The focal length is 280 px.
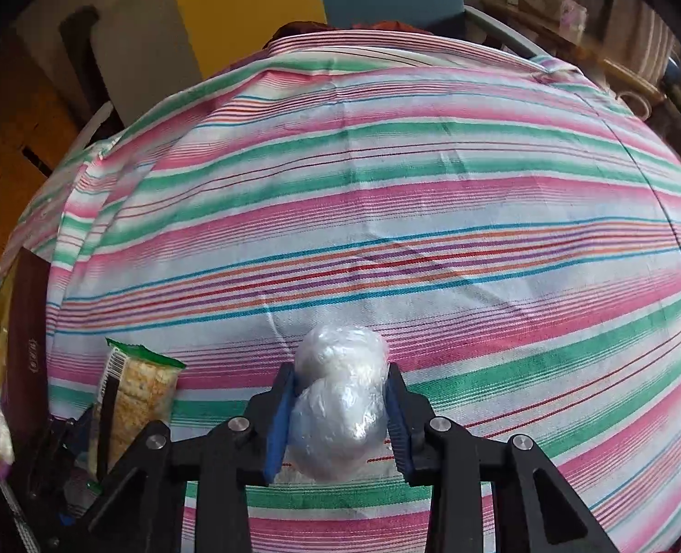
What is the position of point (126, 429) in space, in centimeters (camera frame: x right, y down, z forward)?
(-11.5, 7.9, 10.0)

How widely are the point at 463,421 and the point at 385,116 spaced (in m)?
0.216

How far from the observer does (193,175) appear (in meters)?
0.202

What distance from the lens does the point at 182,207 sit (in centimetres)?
18.7

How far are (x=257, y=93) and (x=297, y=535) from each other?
1.096ft

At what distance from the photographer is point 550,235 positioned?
0.140m

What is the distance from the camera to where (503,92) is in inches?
8.20

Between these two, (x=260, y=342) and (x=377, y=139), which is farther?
(x=377, y=139)

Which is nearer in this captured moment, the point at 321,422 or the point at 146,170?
the point at 321,422

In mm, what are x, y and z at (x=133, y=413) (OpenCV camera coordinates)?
(-109, 70, 105)

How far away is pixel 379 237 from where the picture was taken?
154mm

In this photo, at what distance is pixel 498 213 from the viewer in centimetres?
15.1

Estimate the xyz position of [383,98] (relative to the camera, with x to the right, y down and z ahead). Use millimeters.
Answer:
(38, -159, 212)

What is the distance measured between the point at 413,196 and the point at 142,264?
19.3cm

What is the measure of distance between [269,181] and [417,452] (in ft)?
0.592

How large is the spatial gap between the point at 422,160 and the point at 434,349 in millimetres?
125

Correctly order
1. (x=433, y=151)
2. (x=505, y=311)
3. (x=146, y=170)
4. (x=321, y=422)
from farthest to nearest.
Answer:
1. (x=146, y=170)
2. (x=433, y=151)
3. (x=505, y=311)
4. (x=321, y=422)

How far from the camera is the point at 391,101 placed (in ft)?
0.685

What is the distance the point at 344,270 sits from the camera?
14.8 cm

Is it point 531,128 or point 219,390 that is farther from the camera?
point 531,128

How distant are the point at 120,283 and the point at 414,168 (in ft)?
0.750

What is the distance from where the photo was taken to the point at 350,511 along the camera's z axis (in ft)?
0.312

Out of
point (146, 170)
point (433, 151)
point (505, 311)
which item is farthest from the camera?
point (146, 170)
